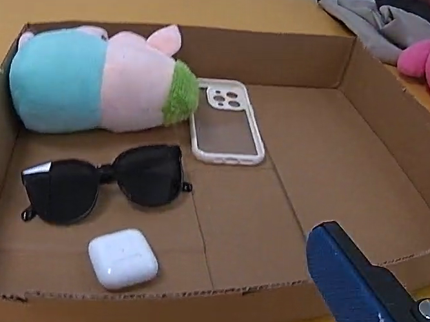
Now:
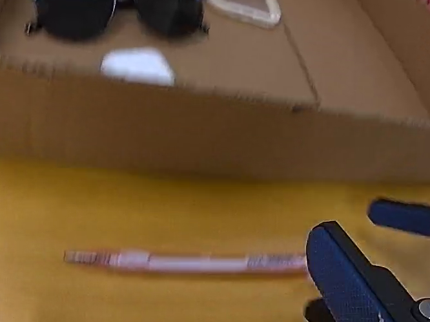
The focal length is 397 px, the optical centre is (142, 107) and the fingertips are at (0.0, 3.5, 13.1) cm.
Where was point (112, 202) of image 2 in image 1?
out of view
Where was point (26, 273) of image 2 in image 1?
out of view
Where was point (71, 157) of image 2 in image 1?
out of view
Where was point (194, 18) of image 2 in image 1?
[174, 182]
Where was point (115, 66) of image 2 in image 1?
[99, 251]
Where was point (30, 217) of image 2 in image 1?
out of view
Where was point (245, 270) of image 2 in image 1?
out of view
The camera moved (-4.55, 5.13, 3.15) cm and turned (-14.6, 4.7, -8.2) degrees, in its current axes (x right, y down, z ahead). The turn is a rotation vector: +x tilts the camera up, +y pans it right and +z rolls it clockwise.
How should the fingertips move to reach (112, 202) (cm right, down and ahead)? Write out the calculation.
In image 1: out of view, so can't triangulate
Depth by eye ≈ 20.9 cm
Right of the camera = (x - centre x) * depth / focal length = (112 - 142) * 20.9 / 397 = -1.6 cm
Down from the camera = (y - centre y) * depth / focal length = (202 - 107) * 20.9 / 397 = 5.0 cm
From the fingertips = (right, down, depth) - fingertips = (-1.6, 5.0, 20.9) - (0.0, 3.5, 13.1) = (-1.6, 1.5, 7.8) cm
Between the fingers? no
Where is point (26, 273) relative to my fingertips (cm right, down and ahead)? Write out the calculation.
In image 1: out of view, so can't triangulate
Depth by eye ≈ 17.1 cm
Right of the camera ≈ -5.5 cm
Down from the camera ≈ 7.9 cm
From the fingertips = (right, down, depth) - fingertips = (-5.5, 7.9, 17.1) - (0.0, 3.5, 13.1) = (-5.5, 4.4, 4.0) cm
Between the fingers? no
